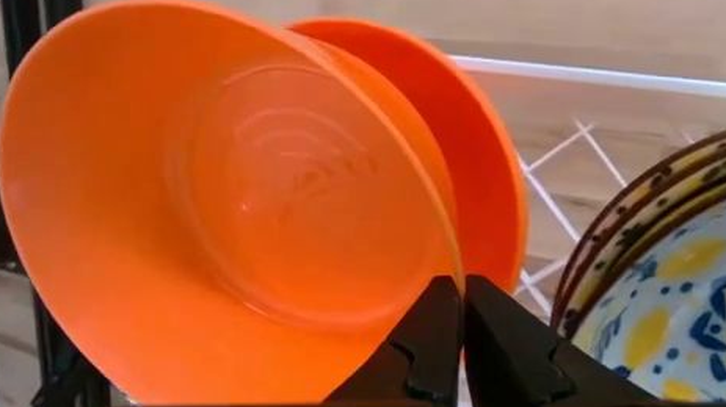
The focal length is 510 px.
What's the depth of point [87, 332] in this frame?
Approximately 6 in
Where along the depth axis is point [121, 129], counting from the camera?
Approximately 6 in
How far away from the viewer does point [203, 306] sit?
Approximately 7 in
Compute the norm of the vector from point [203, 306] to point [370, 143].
Approximately 3 in
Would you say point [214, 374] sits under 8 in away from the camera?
Yes
